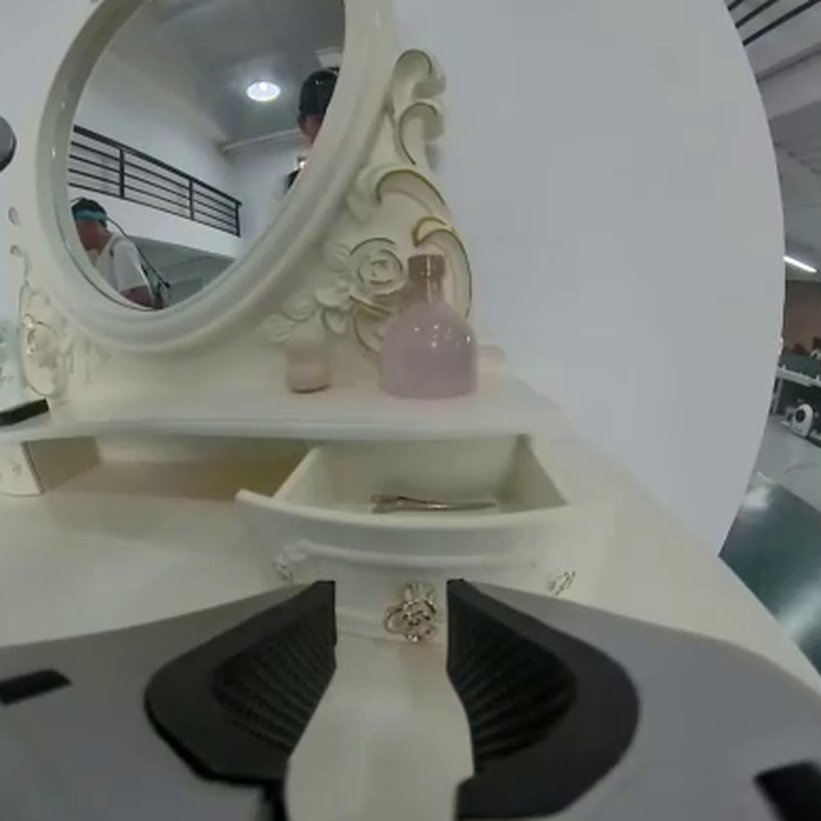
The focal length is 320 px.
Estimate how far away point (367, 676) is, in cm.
13.4
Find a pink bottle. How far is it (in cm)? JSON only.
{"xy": [430, 342], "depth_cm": 22.7}
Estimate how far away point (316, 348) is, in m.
0.28
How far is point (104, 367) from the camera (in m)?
0.34
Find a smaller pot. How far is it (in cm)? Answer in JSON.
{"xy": [308, 363], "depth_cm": 27.4}
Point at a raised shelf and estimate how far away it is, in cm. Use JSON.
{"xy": [337, 407], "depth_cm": 22.6}
